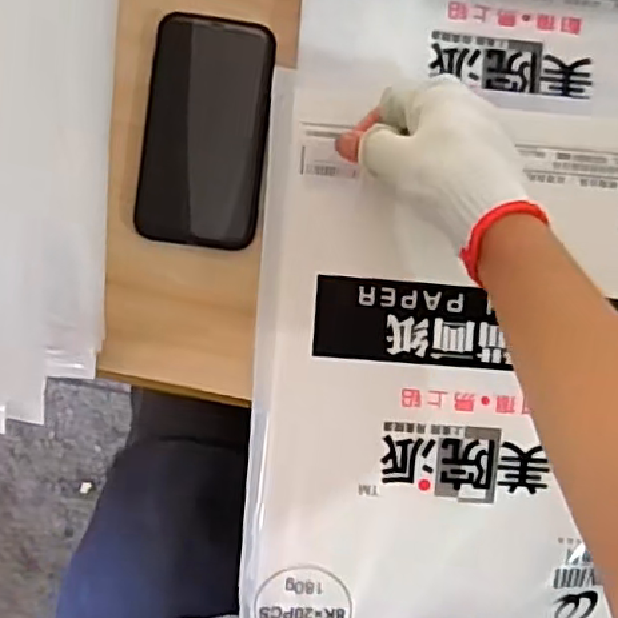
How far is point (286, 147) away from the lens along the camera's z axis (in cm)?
52.9

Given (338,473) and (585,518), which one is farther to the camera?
(338,473)

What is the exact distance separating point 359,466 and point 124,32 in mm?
316

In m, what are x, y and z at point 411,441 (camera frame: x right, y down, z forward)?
(0.065, 0.086, 0.496)

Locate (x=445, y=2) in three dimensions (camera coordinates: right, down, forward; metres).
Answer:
(0.090, -0.199, 0.555)

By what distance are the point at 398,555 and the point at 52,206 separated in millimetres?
290

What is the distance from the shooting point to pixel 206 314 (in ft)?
1.716

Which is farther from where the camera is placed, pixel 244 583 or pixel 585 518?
pixel 244 583

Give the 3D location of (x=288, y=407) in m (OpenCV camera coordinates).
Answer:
(-0.013, 0.064, 0.493)

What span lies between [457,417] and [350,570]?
0.119 meters

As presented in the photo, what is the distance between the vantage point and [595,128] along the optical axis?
0.547 meters

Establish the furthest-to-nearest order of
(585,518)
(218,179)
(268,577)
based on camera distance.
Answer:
(218,179), (268,577), (585,518)

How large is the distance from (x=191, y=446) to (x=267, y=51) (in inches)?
10.77

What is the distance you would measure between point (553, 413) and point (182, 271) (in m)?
0.258

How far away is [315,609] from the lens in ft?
1.584

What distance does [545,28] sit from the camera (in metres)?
0.560

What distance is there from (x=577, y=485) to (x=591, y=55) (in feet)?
1.053

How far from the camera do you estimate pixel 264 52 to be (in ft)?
1.796

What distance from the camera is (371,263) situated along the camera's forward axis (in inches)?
20.20

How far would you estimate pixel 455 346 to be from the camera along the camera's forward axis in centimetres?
50.5

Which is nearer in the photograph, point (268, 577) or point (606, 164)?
point (268, 577)

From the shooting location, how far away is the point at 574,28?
22.07 inches

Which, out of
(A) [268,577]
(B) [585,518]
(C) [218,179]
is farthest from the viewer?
(C) [218,179]
